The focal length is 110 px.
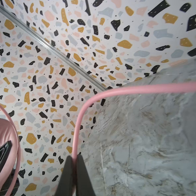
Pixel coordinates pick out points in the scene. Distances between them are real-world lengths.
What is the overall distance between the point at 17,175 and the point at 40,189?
1.895 feet

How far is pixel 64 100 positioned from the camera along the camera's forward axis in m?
0.751

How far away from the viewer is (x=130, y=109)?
1.805 feet

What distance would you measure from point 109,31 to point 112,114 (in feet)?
1.265

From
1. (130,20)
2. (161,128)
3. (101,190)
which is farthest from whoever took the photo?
(130,20)

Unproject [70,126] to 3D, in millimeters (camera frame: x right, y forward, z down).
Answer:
(-196, 742, 181)

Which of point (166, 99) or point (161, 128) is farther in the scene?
point (166, 99)

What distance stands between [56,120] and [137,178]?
1.733 ft

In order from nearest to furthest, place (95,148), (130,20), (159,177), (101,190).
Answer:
(159,177) < (101,190) < (130,20) < (95,148)

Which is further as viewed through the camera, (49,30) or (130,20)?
(49,30)

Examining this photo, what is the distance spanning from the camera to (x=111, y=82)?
802 millimetres

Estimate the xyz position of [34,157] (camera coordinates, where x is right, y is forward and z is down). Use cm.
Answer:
(-38.6, 61.0, 34.0)

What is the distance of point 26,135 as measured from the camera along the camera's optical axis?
1.998ft

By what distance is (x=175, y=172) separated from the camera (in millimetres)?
300

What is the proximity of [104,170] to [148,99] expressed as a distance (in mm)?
320

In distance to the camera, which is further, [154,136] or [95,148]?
[95,148]

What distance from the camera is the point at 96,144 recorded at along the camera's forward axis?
60.1 centimetres

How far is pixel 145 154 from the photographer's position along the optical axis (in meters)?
0.375

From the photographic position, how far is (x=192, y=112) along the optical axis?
352 mm

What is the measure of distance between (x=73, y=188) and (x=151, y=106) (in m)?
0.449

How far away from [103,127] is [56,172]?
40.2 cm

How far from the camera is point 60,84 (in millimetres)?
751

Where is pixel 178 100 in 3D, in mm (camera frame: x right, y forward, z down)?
(237, 402, 6)
